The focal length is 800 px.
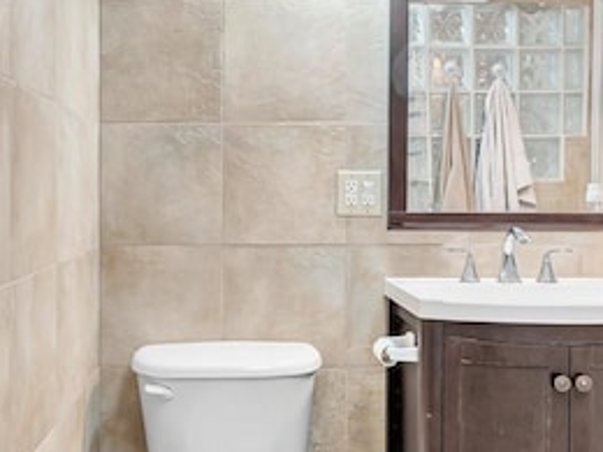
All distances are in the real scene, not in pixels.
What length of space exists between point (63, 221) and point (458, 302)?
92cm

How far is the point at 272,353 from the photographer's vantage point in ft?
6.82

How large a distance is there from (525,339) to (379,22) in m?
0.99

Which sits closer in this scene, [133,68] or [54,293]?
[54,293]

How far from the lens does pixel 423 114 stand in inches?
91.4

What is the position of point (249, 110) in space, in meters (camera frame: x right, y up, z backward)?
(-0.15, 0.33, -2.26)

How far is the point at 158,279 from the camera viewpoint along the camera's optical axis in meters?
2.25

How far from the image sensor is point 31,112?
4.82 feet

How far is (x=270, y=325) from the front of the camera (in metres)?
2.27

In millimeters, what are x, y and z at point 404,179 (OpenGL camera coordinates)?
(288, 131, -2308)

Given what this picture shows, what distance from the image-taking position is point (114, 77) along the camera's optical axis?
7.28ft

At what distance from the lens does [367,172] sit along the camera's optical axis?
2284 mm

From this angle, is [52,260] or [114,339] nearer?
[52,260]

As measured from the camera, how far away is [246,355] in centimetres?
206

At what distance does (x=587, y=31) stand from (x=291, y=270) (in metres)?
1.08

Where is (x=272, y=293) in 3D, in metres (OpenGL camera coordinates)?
(-0.09, -0.19, -2.27)

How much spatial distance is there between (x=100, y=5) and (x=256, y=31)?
1.45 feet

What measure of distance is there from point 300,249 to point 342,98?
443 mm

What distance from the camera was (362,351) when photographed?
2.29 meters

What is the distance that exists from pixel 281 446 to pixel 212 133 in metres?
0.88
